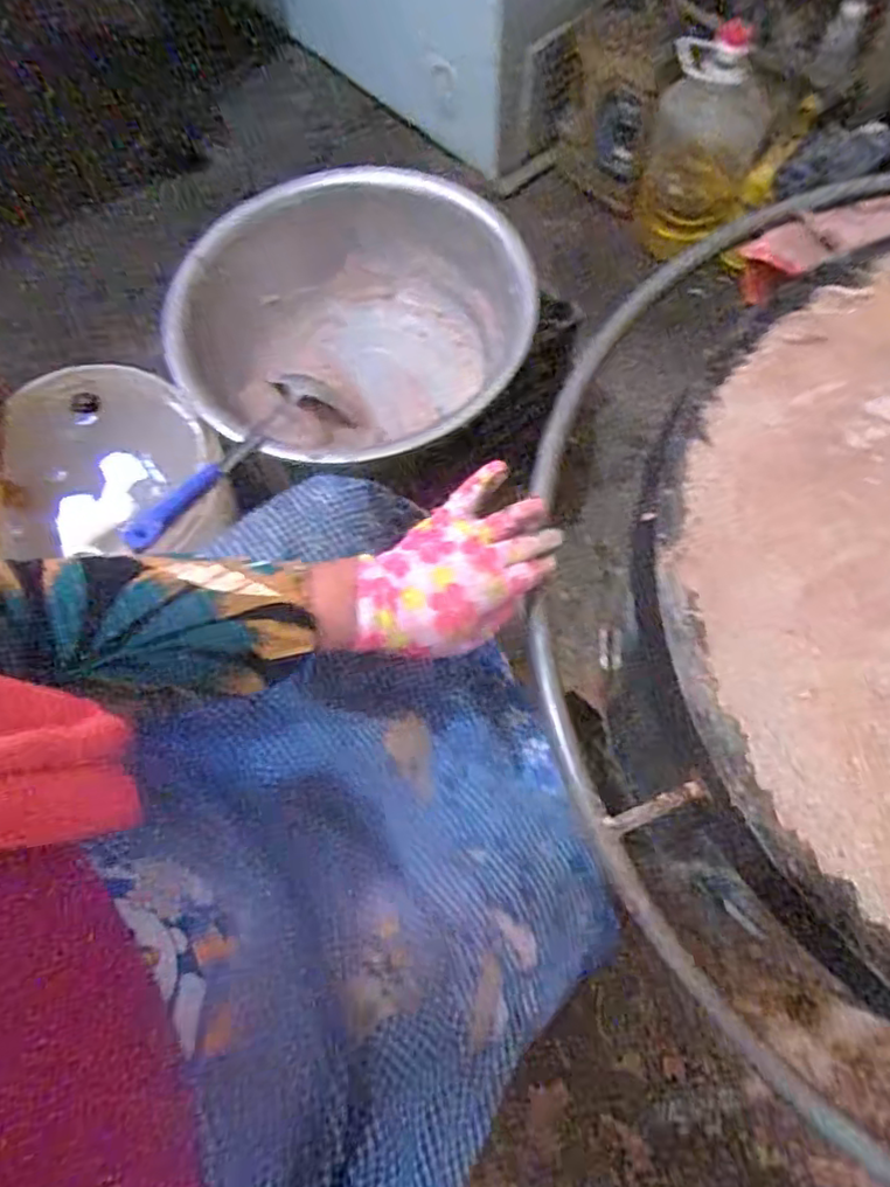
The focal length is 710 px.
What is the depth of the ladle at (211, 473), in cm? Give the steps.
Opposite edges: (121, 532), (343, 401)
Physical size ~ 27.1 cm
Size in pixels = sqrt((343 - 121)**2 + (532 - 401)**2) = 258 px
Distance = focal length * physical size / size in pixels = 710 * 27.1 / 258 = 74.6 cm
